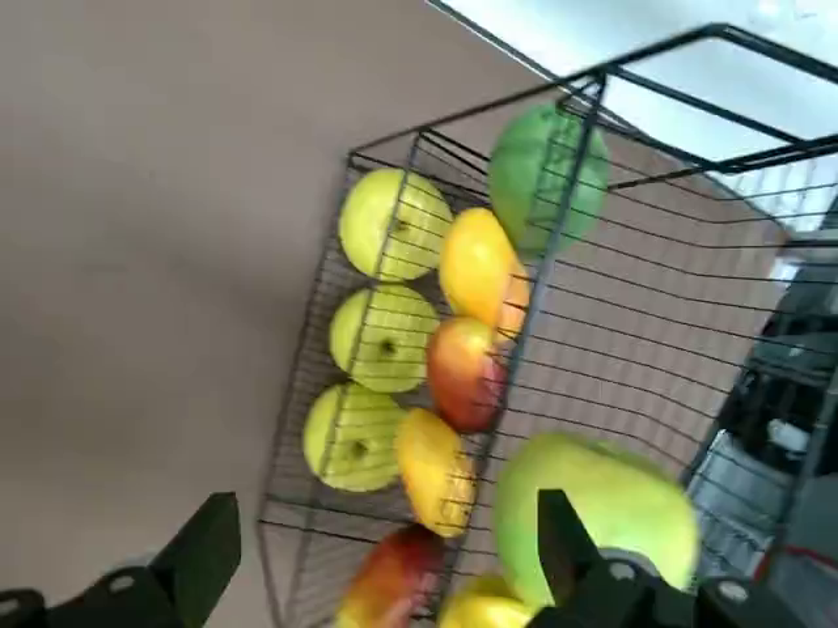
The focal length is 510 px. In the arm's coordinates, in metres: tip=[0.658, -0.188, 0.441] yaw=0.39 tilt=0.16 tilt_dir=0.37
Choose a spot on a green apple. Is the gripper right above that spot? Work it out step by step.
Green apple: pixel (596, 503)
Where the gripper would land: (358, 337)
Offset right in the picture ≈ 0.086 m
Offset up in the picture ≈ -0.028 m
Picture right, in the arm's axes = (cos(yaw), sin(yaw)) = (cos(0.39), sin(0.39)) = (0.925, 0.380)
Picture up, in the arm's axes = (-sin(yaw), cos(yaw)) = (-0.380, 0.925)
Move = offset right × picture right + offset up × picture up = 0.086 × (0.925, 0.380) + (-0.028) × (-0.380, 0.925) = (0.090, 0.007) m
Goal = tip + move = (0.658, -0.188) + (0.090, 0.007) = (0.748, -0.181) m
Distance to move = √(0.090² + 0.007²) = 0.090 m
Lined up (within 0.02 m)? 0.090 ≥ 0.02, so no
